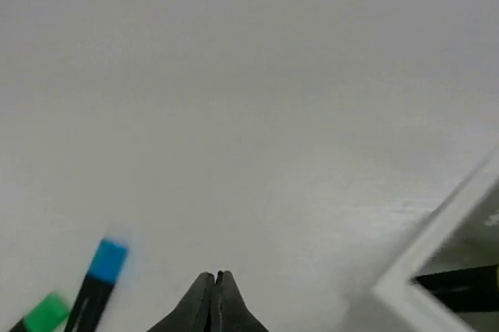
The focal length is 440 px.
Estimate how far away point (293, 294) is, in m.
0.35
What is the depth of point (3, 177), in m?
0.43
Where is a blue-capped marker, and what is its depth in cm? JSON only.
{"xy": [104, 268], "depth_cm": 36.8}
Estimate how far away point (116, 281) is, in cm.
37.8
